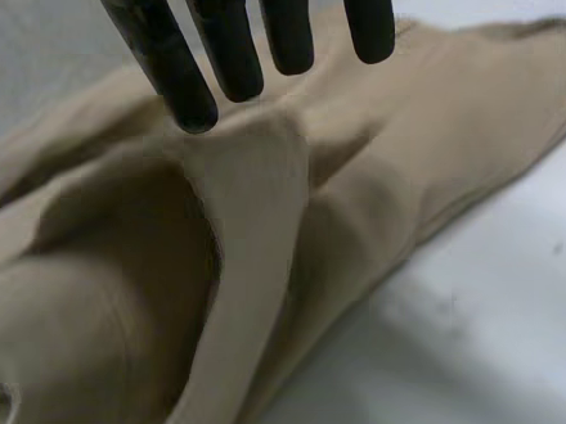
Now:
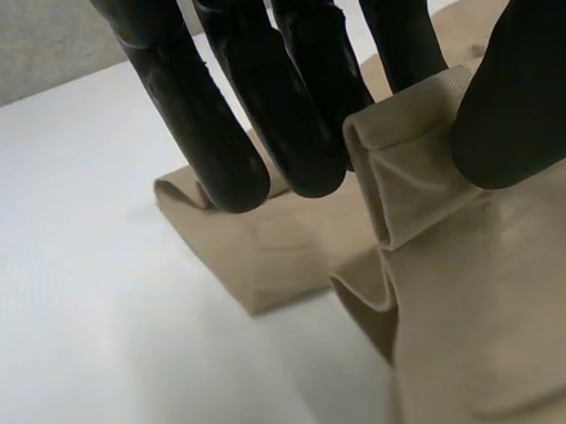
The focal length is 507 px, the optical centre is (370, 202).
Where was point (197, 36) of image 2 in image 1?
hidden
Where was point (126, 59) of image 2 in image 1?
hidden
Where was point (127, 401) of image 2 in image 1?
out of view
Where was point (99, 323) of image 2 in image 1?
out of view
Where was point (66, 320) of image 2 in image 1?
out of view
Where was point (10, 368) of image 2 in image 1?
out of view
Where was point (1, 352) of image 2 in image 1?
out of view
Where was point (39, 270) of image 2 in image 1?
out of view
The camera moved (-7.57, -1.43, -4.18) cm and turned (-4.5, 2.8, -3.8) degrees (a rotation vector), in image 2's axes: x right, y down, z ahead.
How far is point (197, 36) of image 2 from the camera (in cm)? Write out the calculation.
Same point in image 1: hidden, so can't triangulate
Estimated depth ≈ 72.4 cm
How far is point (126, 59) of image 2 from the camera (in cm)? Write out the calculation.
Same point in image 1: hidden, so can't triangulate
Estimated depth ≈ 69.1 cm
